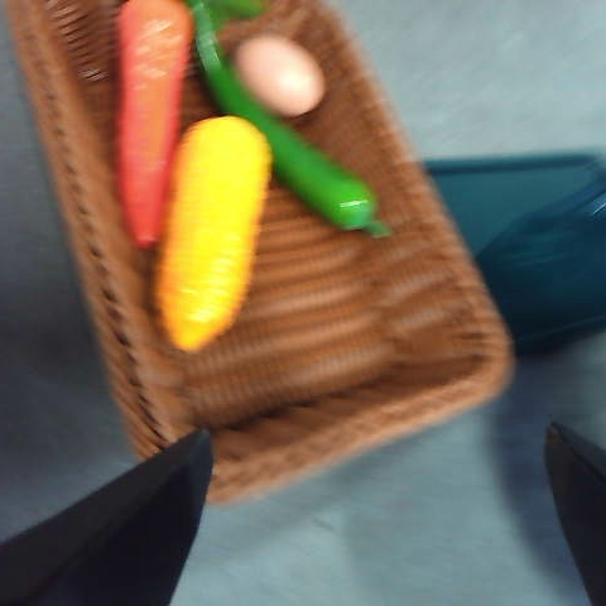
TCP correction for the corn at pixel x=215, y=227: 84 millimeters left and 6 millimeters up
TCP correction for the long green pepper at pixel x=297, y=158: 52 millimeters left and 31 millimeters up
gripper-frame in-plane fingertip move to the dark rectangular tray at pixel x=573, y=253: 159 millimeters right and 56 millimeters down
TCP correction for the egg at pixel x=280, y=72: 65 millimeters left and 81 millimeters up
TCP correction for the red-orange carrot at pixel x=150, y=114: 125 millimeters left and 58 millimeters up
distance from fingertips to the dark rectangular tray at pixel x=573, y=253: 394 millimeters
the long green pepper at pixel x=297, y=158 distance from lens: 353 millimeters
